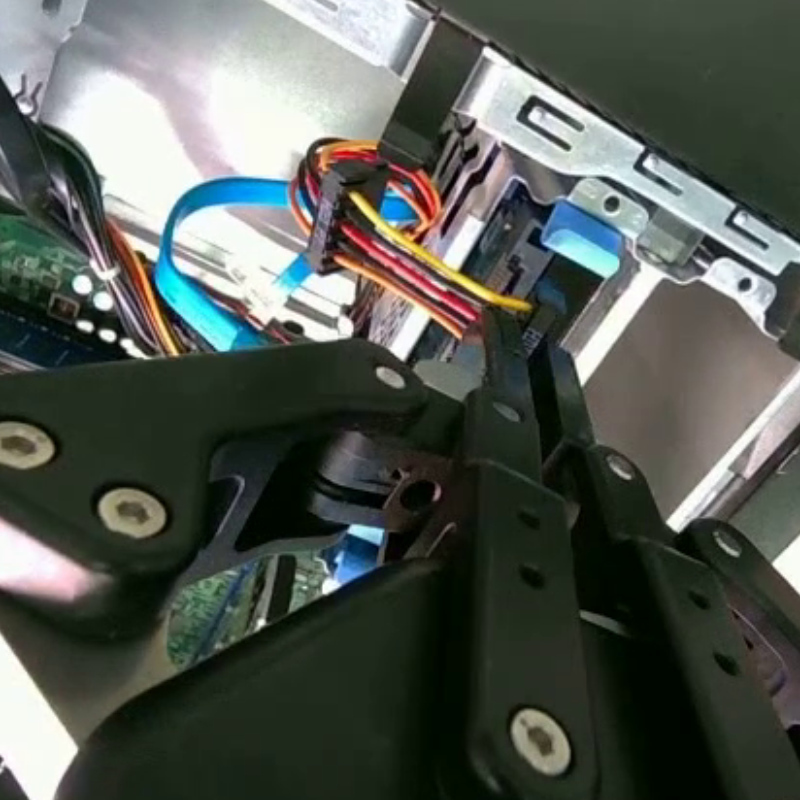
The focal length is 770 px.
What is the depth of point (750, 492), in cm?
18.0
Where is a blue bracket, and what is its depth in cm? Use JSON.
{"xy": [577, 249], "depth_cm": 15.8}
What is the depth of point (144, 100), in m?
0.291
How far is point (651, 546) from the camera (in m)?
0.106
